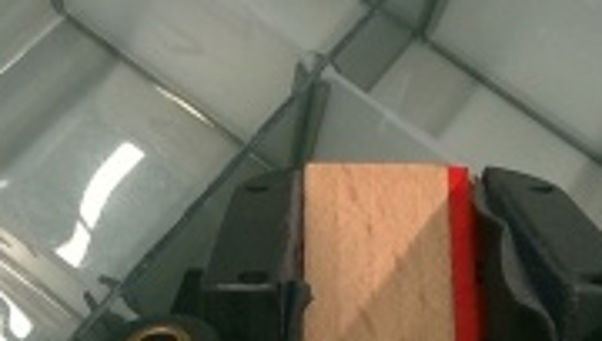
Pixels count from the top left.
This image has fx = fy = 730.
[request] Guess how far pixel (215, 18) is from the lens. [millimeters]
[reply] about 127 mm
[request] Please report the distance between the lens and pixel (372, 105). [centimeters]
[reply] about 12 cm
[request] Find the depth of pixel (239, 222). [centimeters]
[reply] about 9 cm
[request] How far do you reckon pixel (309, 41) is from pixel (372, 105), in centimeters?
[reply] about 6 cm
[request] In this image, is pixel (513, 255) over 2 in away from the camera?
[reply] yep
